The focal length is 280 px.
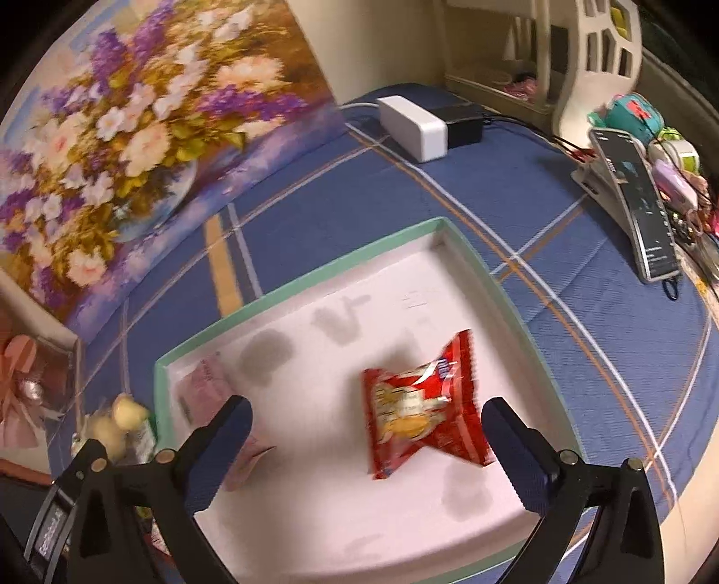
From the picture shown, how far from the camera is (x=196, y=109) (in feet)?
0.696

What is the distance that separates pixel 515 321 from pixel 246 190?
1.138 feet

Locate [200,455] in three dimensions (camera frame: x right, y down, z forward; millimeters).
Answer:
(-48, 41, 64)

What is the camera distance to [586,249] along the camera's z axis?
0.172 meters

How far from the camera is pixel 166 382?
8.14 inches

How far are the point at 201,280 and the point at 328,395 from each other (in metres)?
0.206

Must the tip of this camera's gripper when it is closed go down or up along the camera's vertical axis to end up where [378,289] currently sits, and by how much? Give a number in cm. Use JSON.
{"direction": "up", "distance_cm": 5.7}

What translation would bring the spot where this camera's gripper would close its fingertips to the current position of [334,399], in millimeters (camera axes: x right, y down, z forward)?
(-21, 20, 52)

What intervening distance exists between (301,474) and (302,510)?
0.091 ft

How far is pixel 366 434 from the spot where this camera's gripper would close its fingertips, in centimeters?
5.4

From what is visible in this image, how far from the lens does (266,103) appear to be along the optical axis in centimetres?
24.8

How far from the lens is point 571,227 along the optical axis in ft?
0.602

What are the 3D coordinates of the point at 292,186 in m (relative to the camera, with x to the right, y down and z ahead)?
(-0.085, -0.154, 0.293)

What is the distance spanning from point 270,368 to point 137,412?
18.0cm

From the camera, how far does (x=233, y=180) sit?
0.301m

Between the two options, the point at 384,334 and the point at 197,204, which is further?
the point at 197,204

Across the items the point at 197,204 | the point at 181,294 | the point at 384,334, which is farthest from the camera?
the point at 197,204

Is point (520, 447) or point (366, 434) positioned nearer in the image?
point (520, 447)

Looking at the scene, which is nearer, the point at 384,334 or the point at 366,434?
the point at 366,434

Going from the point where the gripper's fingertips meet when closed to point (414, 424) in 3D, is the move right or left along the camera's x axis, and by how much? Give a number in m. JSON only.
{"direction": "right", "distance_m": 0.022}

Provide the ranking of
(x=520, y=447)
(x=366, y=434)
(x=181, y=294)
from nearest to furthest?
(x=520, y=447) → (x=366, y=434) → (x=181, y=294)

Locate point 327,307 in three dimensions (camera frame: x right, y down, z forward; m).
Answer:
(-0.028, -0.007, 0.210)

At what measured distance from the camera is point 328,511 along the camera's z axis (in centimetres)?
15.0

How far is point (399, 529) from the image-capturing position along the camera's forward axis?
135 millimetres

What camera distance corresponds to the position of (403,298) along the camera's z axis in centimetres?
19.7

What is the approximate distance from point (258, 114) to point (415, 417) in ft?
1.176

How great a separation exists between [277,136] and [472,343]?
329 mm
